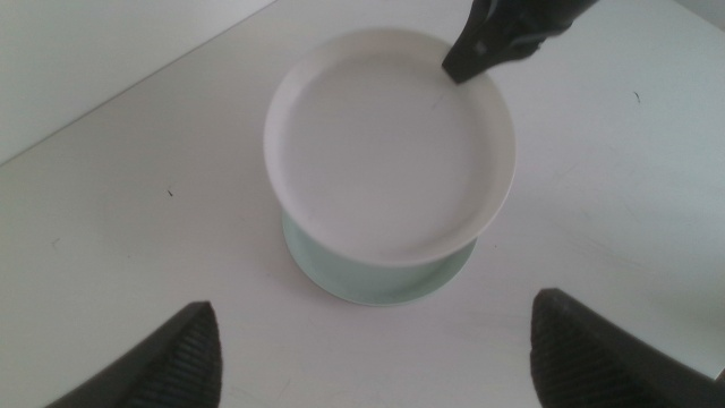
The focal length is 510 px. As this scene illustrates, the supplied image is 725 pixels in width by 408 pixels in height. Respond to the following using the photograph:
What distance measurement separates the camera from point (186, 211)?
527mm

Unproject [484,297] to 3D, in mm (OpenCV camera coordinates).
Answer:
(112, 86, 471)

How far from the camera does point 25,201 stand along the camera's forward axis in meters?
0.524

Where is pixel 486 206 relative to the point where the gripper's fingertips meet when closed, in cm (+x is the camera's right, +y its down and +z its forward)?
(8.8, -2.9, 26.1)

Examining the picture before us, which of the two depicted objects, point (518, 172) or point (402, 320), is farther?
point (518, 172)

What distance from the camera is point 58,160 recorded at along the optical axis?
0.546m

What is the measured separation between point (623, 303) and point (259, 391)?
1.092 ft

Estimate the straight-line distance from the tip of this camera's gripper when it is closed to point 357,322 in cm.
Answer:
35.0

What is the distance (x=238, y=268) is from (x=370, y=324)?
0.452 ft

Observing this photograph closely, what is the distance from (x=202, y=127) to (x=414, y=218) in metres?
0.306

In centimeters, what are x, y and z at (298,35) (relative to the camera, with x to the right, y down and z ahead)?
(-8.0, -21.3, 65.1)

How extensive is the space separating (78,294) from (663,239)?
0.556 m

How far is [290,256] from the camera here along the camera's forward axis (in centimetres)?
49.8

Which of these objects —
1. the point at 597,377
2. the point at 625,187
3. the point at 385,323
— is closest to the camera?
the point at 597,377

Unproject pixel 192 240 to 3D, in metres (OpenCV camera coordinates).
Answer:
(-0.168, 0.036, 0.509)

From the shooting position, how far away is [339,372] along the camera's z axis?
1.442ft

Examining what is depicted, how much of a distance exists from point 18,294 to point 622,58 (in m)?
0.701

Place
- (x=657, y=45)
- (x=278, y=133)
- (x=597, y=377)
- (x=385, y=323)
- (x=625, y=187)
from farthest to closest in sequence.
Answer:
(x=657, y=45), (x=625, y=187), (x=385, y=323), (x=278, y=133), (x=597, y=377)

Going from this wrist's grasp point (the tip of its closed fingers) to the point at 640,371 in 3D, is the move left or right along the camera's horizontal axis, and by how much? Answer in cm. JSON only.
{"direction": "right", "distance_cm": 4.0}

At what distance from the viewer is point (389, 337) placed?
455 mm

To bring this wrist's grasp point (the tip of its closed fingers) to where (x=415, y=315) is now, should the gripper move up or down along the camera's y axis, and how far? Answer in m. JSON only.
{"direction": "down", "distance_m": 0.070}

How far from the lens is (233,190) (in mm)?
540

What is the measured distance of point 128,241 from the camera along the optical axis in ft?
1.661

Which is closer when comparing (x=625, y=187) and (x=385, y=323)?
(x=385, y=323)

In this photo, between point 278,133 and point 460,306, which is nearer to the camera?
point 278,133

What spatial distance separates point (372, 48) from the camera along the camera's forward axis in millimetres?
406

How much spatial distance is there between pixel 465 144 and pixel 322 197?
0.120m
